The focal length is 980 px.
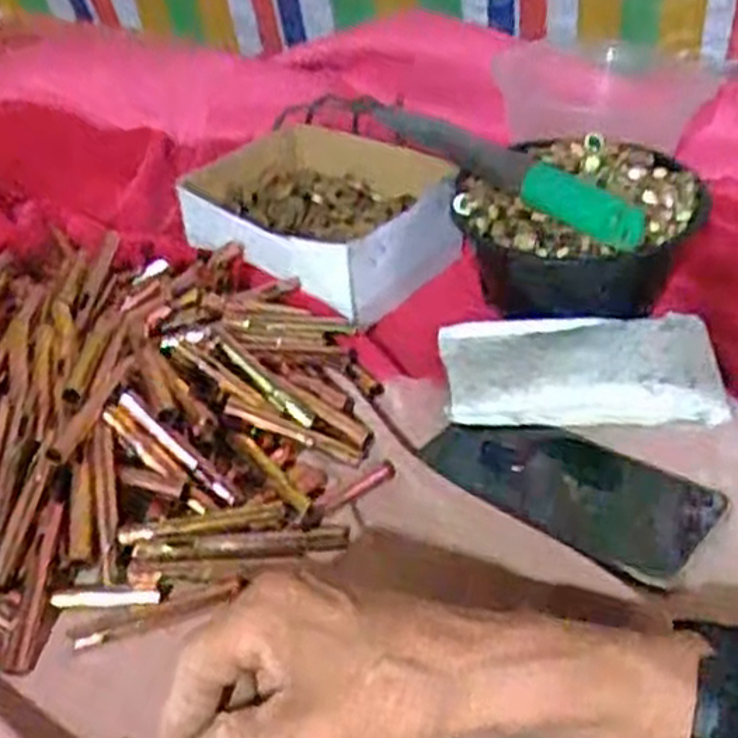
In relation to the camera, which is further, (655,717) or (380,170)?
(380,170)

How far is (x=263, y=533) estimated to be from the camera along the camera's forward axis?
0.49m

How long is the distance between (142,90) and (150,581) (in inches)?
20.44

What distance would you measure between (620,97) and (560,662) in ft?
2.02

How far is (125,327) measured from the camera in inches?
22.72

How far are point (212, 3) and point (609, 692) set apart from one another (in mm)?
794

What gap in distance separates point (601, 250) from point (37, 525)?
35.8cm

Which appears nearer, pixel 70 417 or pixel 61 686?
pixel 61 686

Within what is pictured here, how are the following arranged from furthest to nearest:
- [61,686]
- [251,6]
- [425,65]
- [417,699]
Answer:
[251,6] > [425,65] > [61,686] > [417,699]

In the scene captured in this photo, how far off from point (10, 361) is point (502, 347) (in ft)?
0.96

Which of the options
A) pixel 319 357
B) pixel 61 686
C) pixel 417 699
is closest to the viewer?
pixel 417 699

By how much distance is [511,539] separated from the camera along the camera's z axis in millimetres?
481

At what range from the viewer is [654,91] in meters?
0.84

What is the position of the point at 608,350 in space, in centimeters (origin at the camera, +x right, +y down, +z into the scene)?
(14.2, -1.1, 58.7)

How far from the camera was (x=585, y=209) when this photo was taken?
0.56 metres

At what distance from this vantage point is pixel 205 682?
379mm

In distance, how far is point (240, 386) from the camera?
56.2 cm

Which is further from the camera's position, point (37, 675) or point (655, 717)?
point (37, 675)

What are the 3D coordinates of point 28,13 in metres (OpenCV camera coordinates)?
(-0.362, -0.378, 1.030)

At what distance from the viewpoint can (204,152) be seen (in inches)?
33.47

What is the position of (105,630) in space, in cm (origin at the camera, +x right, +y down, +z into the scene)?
(-12.4, 12.3, 46.1)

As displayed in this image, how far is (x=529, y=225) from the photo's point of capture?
603 mm

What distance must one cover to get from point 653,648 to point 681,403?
0.24 metres
